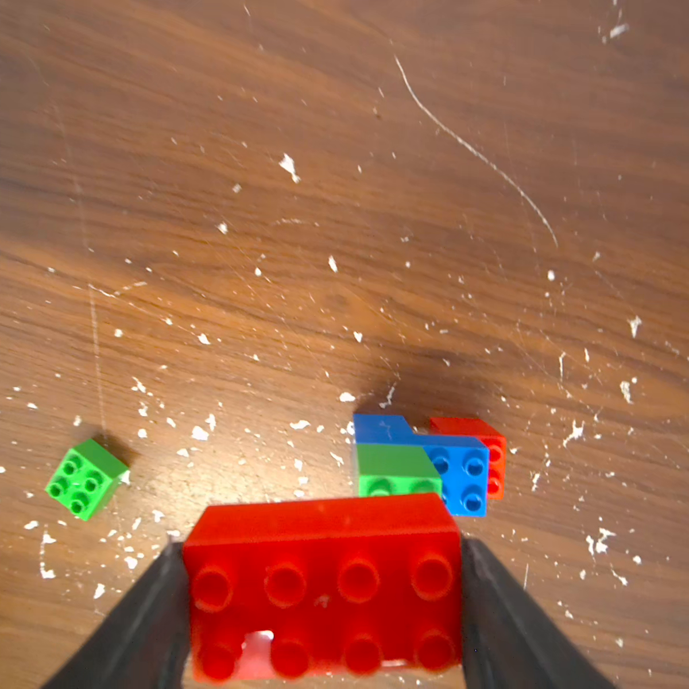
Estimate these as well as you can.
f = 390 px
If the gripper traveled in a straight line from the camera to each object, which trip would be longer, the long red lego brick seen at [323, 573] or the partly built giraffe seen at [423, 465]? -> The partly built giraffe.
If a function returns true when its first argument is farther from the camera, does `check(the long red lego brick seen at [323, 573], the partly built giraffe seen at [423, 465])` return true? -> No.
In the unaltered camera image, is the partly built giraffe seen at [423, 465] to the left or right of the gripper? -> Right.
